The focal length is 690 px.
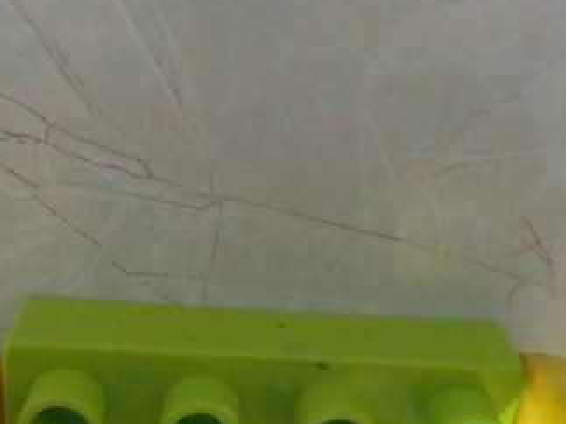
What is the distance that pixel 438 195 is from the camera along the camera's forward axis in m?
0.086

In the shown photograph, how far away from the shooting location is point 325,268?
3.52 inches

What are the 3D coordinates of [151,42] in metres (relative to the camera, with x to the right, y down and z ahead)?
(-0.015, -0.019, 0.074)

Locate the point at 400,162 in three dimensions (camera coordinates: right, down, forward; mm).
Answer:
(14, -6, 83)

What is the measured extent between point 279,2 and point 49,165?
33 millimetres

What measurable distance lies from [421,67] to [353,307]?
3.3 cm

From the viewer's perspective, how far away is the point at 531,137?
0.083m

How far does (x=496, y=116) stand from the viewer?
82mm

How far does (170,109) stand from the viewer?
0.256 ft

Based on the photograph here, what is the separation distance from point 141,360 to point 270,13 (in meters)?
0.043

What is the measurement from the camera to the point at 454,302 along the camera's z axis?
0.307ft

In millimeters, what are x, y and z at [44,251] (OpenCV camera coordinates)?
(-30, 5, 85)

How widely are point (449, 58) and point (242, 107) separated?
0.080 ft

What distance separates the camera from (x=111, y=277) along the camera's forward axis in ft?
0.287

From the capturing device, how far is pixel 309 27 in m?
0.075

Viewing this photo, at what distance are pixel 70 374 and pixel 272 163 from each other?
34mm

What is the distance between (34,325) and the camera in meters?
0.084

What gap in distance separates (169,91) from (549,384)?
56 mm
